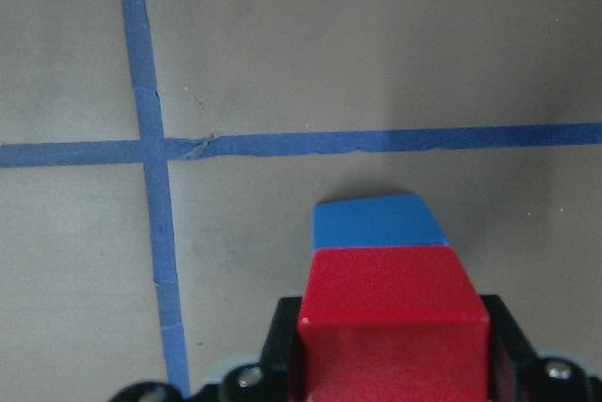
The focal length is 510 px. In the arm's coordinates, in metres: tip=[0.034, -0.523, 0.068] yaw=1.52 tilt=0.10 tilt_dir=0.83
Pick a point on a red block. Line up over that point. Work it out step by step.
Red block: at (393, 325)
Where the gripper would land: (387, 322)
Gap right in the image ≈ -0.002 m
Gap up in the image ≈ 0.014 m
Image right, in the arm's axes = (cos(yaw), sin(yaw)) = (cos(1.52), sin(1.52)) = (0.051, 0.999)
Image up, in the arm's axes = (-sin(yaw), cos(yaw)) = (-0.999, 0.051)
Move = gap right × image right + gap up × image up = -0.002 × (0.051, 0.999) + 0.014 × (-0.999, 0.051) = (-0.014, -0.001) m
Target = tip + move = (0.034, -0.523) + (-0.014, -0.001) = (0.020, -0.524) m
Length of the move = √((-0.014)² + (-0.001)²) = 0.014 m
Already lined up (within 0.02 m)? 0.014 < 0.02, so yes
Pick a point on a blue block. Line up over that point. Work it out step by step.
Blue block: at (395, 221)
Where the gripper would land: (387, 322)
Gap right in the image ≈ 0.010 m
Gap up in the image ≈ 0.019 m
Image right, in the arm's axes = (cos(yaw), sin(yaw)) = (cos(1.52), sin(1.52)) = (0.051, 0.999)
Image up, in the arm's axes = (-sin(yaw), cos(yaw)) = (-0.999, 0.051)
Move = gap right × image right + gap up × image up = 0.010 × (0.051, 0.999) + 0.019 × (-0.999, 0.051) = (-0.018, 0.011) m
Target = tip + move = (0.034, -0.523) + (-0.018, 0.011) = (0.016, -0.512) m
Length of the move = √((-0.018)² + 0.011²) = 0.021 m
Already lined up (within 0.02 m)? 0.021 ≥ 0.02, so no
